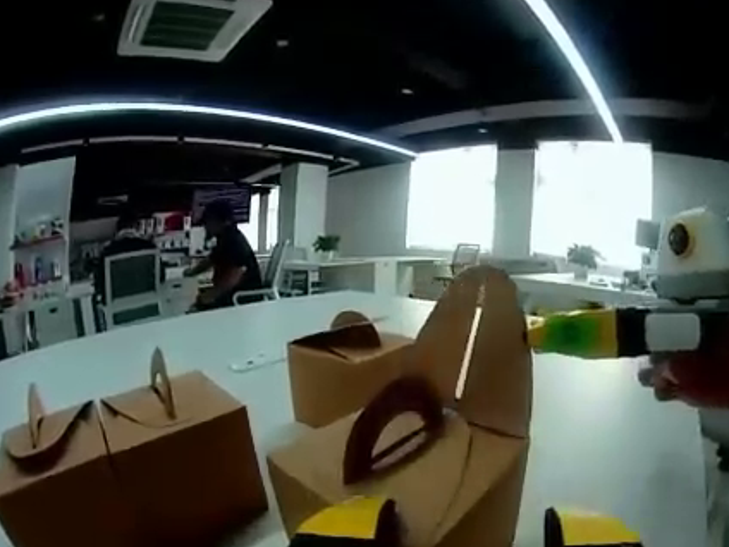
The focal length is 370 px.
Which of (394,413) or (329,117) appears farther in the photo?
(329,117)

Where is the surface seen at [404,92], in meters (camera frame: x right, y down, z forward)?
(0.326, -2.072, 3.763)

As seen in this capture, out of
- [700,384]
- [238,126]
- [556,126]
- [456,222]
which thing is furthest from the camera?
[456,222]

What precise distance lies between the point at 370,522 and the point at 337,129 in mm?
4874

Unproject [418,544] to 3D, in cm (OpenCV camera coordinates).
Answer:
(1.3, 8.8, 9.4)

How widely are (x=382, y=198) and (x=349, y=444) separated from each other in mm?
5885

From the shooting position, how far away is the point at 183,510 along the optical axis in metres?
0.167

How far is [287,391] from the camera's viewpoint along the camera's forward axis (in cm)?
43.6

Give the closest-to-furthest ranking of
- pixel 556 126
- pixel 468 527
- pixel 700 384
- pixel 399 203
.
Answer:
pixel 468 527
pixel 700 384
pixel 556 126
pixel 399 203

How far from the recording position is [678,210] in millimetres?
3045

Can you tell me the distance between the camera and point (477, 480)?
12.4 cm

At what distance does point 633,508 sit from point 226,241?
2.591 m

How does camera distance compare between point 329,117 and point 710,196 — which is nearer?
point 710,196

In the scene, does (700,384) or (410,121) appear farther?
(410,121)

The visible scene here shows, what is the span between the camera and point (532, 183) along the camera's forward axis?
4.336 metres

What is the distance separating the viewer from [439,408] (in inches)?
6.57

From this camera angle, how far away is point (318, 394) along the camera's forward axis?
32.2 cm

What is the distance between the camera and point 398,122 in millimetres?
4641

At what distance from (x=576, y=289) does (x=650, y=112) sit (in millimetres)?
2549

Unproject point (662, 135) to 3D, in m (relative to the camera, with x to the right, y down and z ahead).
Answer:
(3.353, -1.926, 3.075)

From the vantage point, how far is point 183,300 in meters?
2.761

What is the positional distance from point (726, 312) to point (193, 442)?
12.35 inches

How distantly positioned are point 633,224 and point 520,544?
4373 mm
